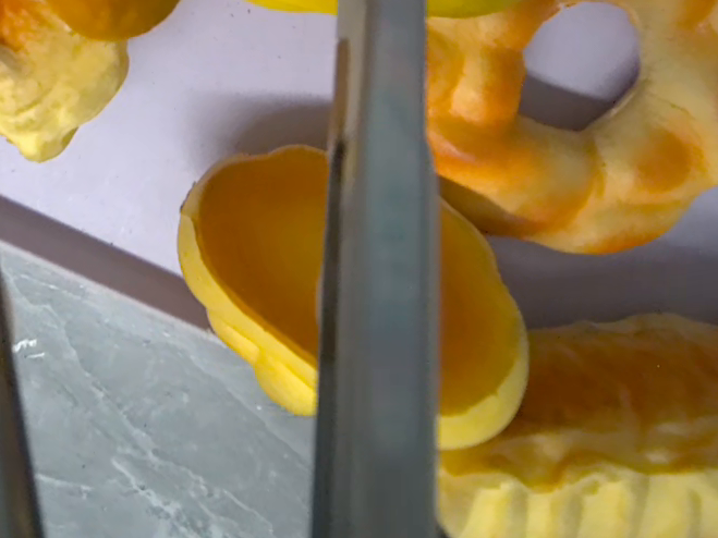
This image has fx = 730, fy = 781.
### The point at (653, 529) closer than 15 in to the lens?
yes

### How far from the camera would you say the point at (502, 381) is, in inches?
Roughly 7.6 in from the viewpoint.

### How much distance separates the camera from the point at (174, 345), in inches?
The depth is 10.0 in.

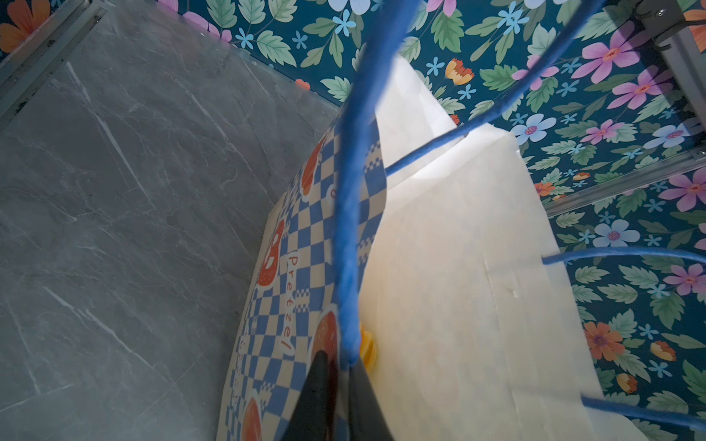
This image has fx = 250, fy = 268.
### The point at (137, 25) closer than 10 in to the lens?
no

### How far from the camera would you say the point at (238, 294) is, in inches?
Roughly 12.1 in from the viewpoint.

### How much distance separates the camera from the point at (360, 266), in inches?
The depth is 3.5 in.

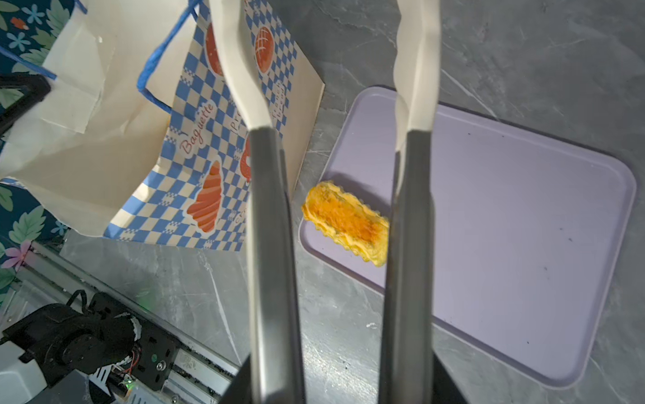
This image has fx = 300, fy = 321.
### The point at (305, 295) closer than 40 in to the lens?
yes

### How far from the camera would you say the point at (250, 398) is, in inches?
Roughly 2.8 in from the viewpoint.

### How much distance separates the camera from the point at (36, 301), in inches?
The depth is 24.6 in.

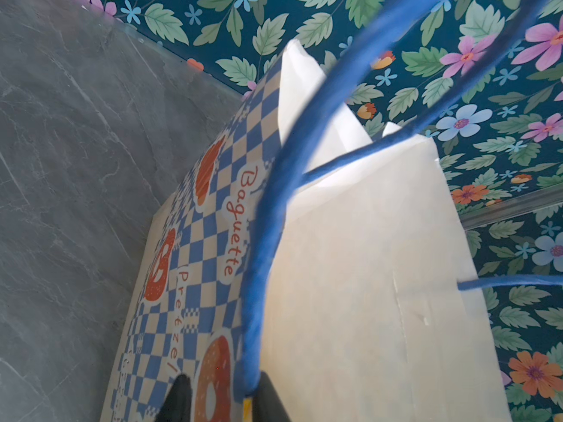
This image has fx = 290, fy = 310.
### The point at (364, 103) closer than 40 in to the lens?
yes

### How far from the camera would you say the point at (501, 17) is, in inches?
Roughly 19.5 in from the viewpoint.

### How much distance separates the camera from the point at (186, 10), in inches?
The depth is 17.5 in.

